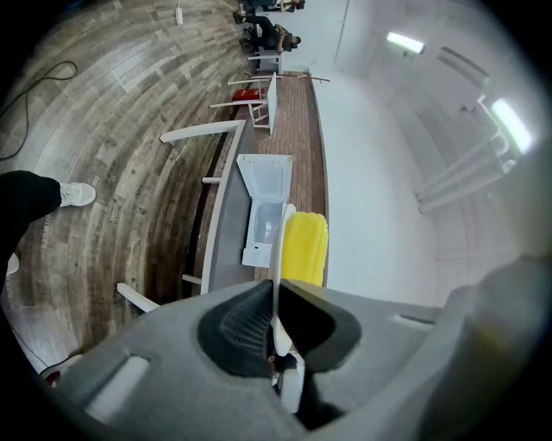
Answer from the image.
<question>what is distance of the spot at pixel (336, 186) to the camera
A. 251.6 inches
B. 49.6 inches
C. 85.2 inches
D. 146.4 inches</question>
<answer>B</answer>
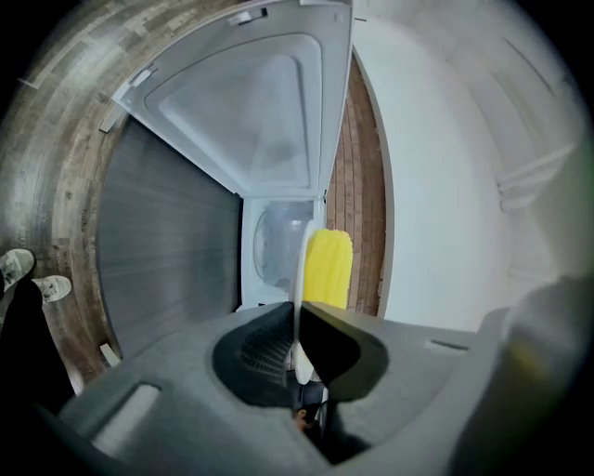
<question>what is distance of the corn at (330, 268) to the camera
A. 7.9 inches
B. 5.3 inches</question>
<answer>B</answer>
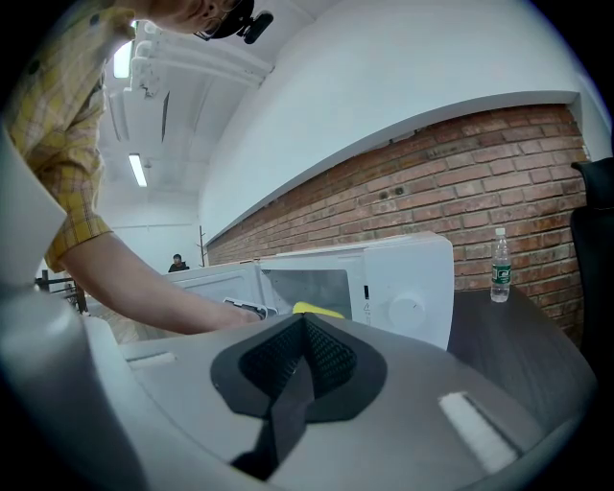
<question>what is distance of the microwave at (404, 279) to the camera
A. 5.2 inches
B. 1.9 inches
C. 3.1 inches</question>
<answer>A</answer>
